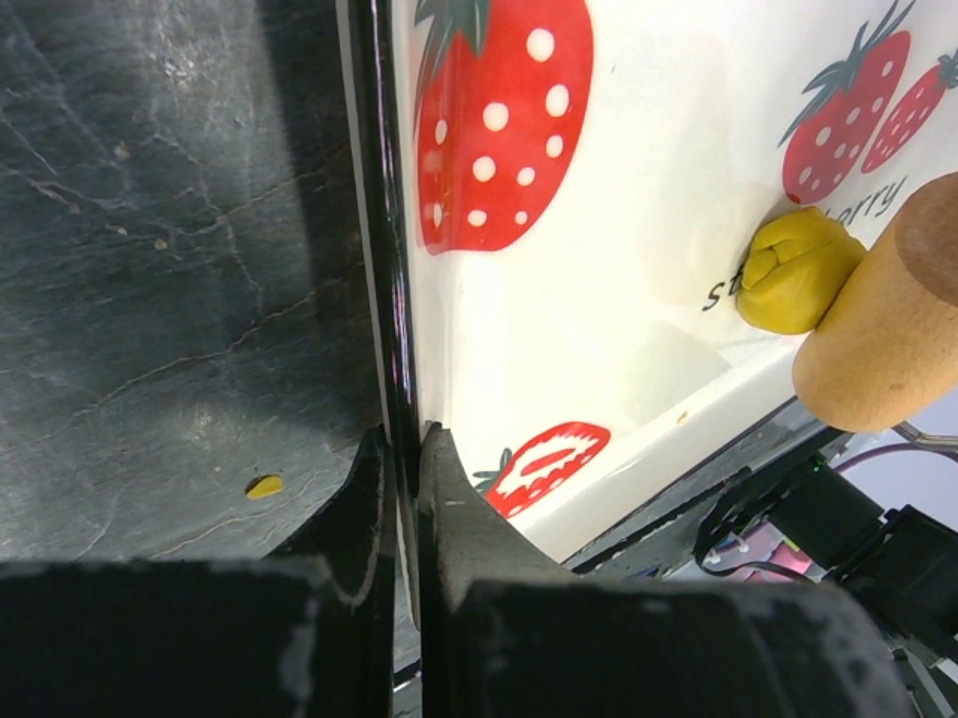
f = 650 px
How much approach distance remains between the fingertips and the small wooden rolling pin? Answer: 0.027 metres
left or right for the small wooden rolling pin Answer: Right
